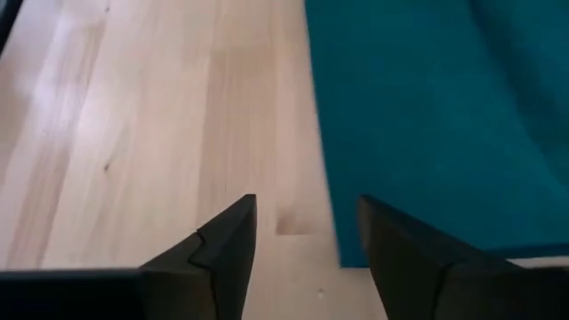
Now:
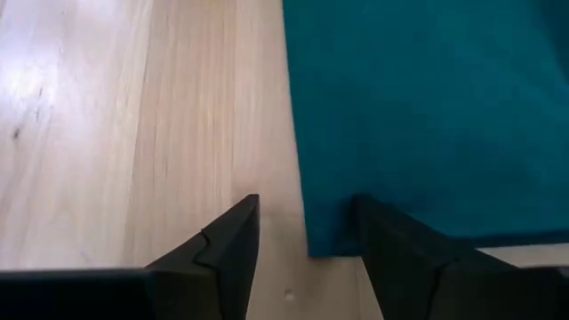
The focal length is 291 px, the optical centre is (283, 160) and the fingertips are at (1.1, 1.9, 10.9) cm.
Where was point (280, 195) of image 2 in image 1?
[315, 217]
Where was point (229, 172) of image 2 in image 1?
[274, 200]
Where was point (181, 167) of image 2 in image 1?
[236, 194]
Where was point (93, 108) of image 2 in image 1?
[166, 146]
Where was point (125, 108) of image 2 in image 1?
[191, 147]
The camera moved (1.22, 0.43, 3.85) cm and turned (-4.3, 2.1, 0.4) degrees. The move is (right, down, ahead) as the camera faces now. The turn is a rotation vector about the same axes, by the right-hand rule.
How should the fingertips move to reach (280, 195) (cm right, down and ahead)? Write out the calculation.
Same point in image 1: (315, 217)
Lens distortion: small
Corrected for the turn = (315, 217) rotated by (4.3, -2.1, -0.4) degrees = (304, 194)
Shift in x = 304 − 280 = 24 px
Pixels from centre = 304 − 283 = 21 px
Depth = (focal length × move right − pixels from centre × move ahead) / shift = (291 × 1.22 − 21 × 3.85) / 24 = (355.02 − 80.85) / 24 = 274.17 / 24 = 11.4 cm
Right of the camera = (x − centre x) × depth / focal length = (280 − 283) × 11.4 / 291 = -0.1 cm
Down from the camera = (y − centre y) × depth / focal length = (195 − 160) × 11.4 / 291 = 1.4 cm
From the fingertips = (right, down, depth) − fingertips = (-0.1, 1.4, 11.4) − (1.1, 1.9, 10.9) = (-1.2, -0.5, 0.5) cm
Between the fingers? maybe
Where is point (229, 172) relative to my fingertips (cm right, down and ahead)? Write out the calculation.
Same point in image 1: (274, 200)
Lens distortion: small
Corrected for the turn = (274, 200) rotated by (4.3, -2.1, -0.4) degrees = (264, 178)
Shift in x = 264 − 229 = 35 px
Pixels from centre = 264 − 283 = -19 px
Depth = (focal length × move right − pixels from centre × move ahead) / shift = (291 × 1.22 − (-19) × 3.85) / 35 = (355.02 − (-73.15)) / 35 = 428.17 / 35 = 12.2 cm
Right of the camera = (x − centre x) × depth / focal length = (229 − 283) × 12.2 / 291 = -2.3 cm
Down from the camera = (y − centre y) × depth / focal length = (172 − 160) × 12.2 / 291 = 0.5 cm
From the fingertips = (right, down, depth) − fingertips = (-2.3, 0.5, 12.2) − (1.1, 1.9, 10.9) = (-3.4, -1.4, 1.3) cm
Between the fingers? no
